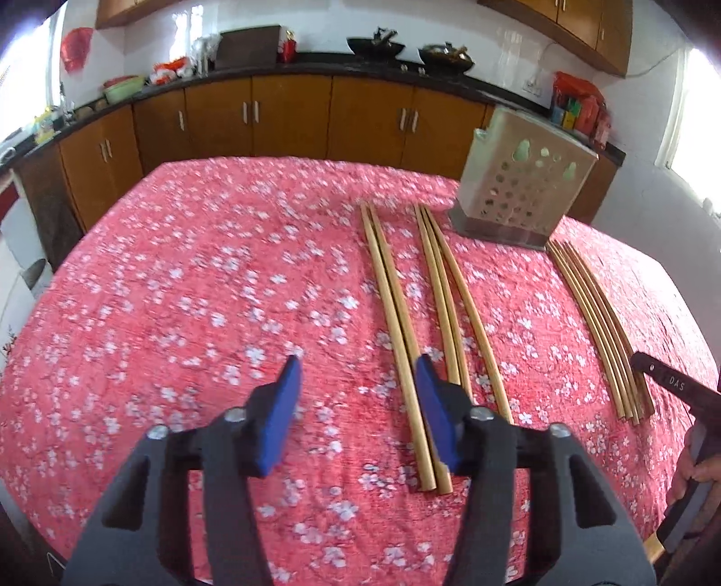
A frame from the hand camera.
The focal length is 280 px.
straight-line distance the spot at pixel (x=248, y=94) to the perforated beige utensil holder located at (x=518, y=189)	1.320 m
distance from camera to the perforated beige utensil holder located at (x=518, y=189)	0.232 m
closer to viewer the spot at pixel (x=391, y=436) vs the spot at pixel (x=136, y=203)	the spot at pixel (x=391, y=436)
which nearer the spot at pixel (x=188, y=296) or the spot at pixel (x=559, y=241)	the spot at pixel (x=188, y=296)
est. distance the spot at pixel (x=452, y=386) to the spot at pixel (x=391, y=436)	0.066 m
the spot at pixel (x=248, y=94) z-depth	0.985 m
